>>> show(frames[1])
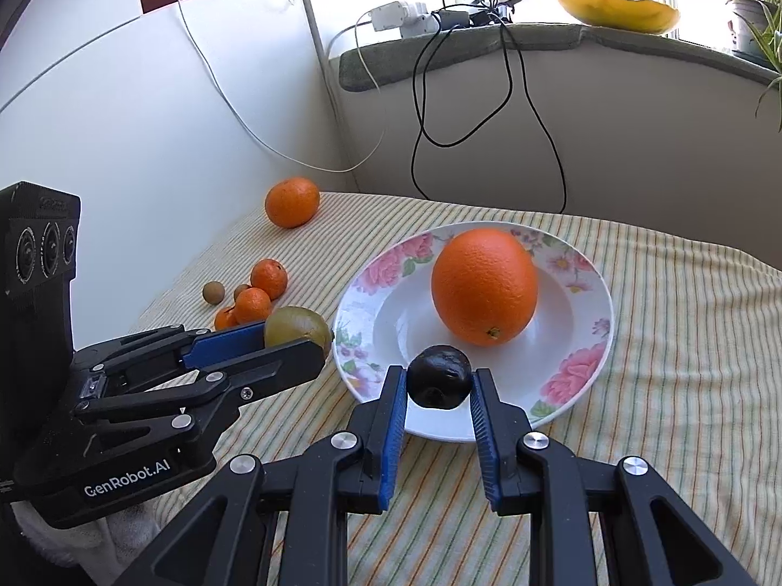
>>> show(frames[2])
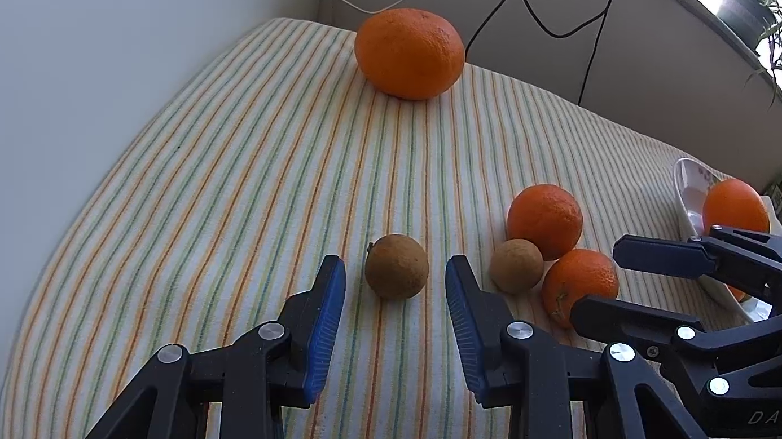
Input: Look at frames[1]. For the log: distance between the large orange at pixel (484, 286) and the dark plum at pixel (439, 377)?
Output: It's about 7.4 centimeters.
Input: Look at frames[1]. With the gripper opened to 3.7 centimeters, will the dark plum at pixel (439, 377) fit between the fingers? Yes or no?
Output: yes
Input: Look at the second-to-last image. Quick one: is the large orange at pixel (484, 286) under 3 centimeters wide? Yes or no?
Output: no
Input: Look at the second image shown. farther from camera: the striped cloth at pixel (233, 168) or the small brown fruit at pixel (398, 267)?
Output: The striped cloth sits farther back.
